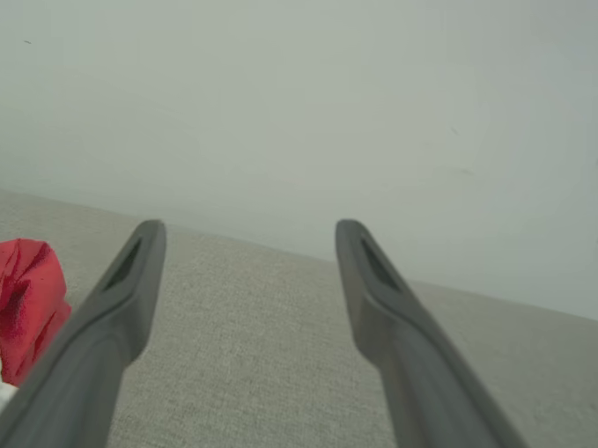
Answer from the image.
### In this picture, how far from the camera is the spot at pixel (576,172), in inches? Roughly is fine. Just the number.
23

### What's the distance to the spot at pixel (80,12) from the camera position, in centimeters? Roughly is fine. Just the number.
57

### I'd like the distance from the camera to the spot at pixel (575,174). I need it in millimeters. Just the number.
574

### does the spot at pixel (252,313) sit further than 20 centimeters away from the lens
Yes

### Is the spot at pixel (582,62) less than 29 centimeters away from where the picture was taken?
No

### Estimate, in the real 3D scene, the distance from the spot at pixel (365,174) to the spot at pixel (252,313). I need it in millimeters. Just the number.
329

